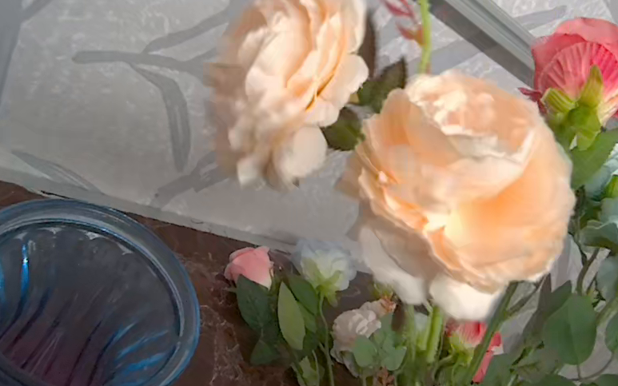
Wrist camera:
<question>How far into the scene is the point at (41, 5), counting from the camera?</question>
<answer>It's about 49.0 cm away.</answer>
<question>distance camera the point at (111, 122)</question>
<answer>The camera is 58.6 cm from the point at (111, 122).</answer>
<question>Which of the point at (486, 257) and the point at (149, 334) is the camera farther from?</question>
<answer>I think the point at (149, 334).</answer>
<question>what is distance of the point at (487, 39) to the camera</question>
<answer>That's 66.6 cm.</answer>
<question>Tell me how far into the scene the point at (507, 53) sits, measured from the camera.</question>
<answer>69.0 cm from the camera.</answer>
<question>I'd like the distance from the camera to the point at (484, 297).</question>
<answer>16.6 cm.</answer>
